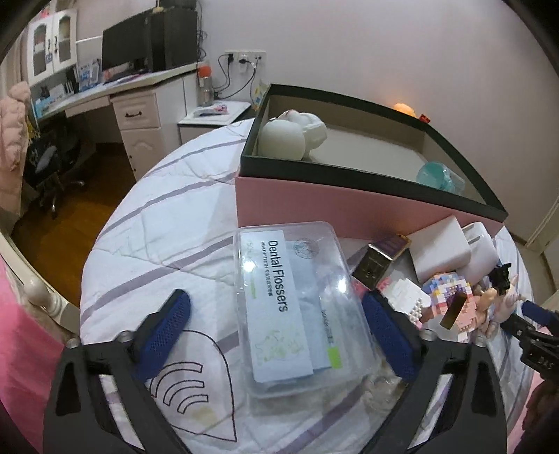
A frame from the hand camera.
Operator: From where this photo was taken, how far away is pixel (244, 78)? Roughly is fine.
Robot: Roughly 105 cm from the viewpoint.
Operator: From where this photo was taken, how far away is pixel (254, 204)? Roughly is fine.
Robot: Roughly 14 cm from the viewpoint.
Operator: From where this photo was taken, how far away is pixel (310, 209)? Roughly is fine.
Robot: Roughly 14 cm from the viewpoint.
